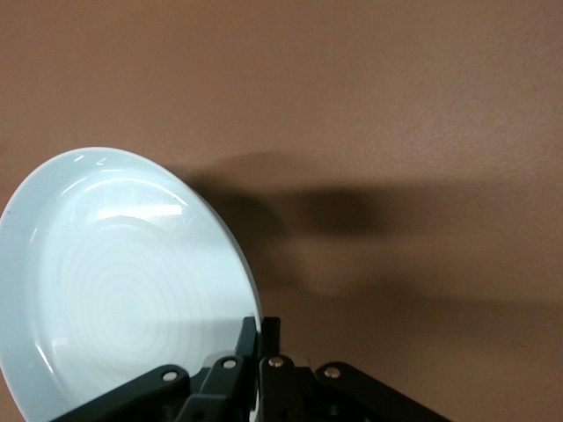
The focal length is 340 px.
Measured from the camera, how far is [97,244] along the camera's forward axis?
192 millimetres

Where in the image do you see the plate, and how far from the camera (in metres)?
(123, 290), 0.190 metres

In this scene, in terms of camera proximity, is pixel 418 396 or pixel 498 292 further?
pixel 418 396

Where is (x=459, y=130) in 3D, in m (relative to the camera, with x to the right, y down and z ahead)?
(0.092, -0.043, 0.177)

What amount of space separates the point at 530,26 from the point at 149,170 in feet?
0.648

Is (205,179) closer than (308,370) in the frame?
No

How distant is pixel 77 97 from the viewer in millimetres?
263

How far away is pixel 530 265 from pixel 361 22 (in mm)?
157

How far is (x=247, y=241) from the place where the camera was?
22.6cm

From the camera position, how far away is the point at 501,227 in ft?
0.576

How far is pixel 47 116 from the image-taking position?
27.6 centimetres

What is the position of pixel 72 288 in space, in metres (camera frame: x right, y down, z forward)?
(-0.126, 0.046, 0.202)

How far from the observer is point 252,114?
215 mm

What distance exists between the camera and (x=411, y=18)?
7.05 inches

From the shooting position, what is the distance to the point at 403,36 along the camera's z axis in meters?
0.181

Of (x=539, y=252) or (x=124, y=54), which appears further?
(x=124, y=54)

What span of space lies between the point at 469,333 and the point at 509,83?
13.3 cm

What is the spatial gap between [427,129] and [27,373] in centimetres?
26.4
